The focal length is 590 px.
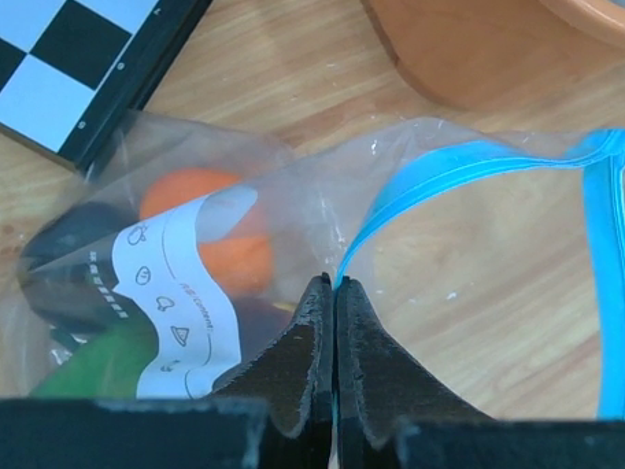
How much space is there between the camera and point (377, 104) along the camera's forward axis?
14.35 inches

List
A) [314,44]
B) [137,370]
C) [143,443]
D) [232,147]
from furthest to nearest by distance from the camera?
[314,44]
[232,147]
[137,370]
[143,443]

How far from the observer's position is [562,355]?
0.373 metres

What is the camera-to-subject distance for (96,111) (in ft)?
0.958

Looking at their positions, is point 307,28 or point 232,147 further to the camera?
point 307,28

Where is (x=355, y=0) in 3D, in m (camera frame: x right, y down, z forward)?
(0.027, -0.148, 0.369)

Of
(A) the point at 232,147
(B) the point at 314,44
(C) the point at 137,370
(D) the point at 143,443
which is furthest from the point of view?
(B) the point at 314,44

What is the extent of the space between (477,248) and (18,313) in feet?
0.855

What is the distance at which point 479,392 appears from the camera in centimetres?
35.9

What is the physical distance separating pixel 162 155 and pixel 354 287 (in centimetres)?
21.1

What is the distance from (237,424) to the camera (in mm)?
34

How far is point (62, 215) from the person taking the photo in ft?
1.022

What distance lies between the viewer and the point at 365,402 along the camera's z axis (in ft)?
0.255

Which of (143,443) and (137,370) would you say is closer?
(143,443)

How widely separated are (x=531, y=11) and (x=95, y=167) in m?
0.225

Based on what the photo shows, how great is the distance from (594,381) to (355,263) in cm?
17.7

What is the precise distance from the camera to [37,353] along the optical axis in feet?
0.975

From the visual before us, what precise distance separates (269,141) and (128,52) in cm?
8.8

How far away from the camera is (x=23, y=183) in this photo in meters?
0.317

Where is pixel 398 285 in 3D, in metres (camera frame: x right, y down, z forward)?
(0.052, 0.031, 0.355)

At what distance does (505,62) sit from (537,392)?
0.689ft

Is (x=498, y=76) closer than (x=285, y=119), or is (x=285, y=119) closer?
(x=498, y=76)

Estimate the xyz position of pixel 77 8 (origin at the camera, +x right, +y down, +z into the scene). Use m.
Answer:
(-0.116, -0.112, 0.295)
